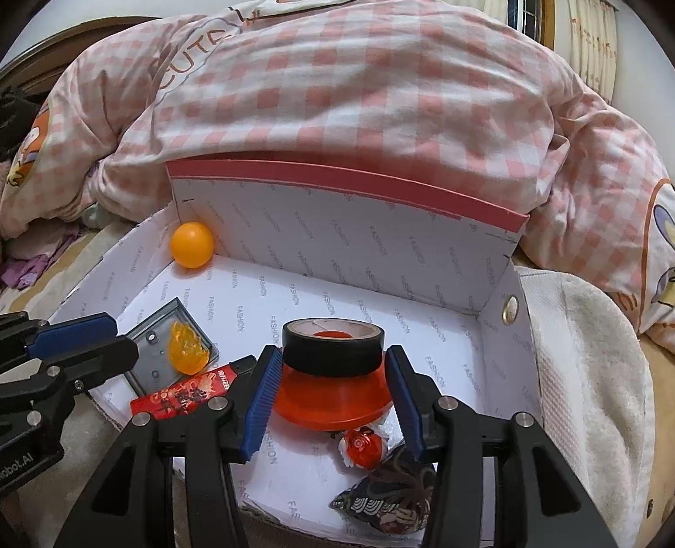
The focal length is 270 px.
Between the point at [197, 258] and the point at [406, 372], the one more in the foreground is the point at [406, 372].
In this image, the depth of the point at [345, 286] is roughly 205 millimeters.
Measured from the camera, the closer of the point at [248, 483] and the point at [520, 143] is the point at [248, 483].
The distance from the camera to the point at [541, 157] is 158 millimeters.
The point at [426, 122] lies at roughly 147 millimeters from the camera.
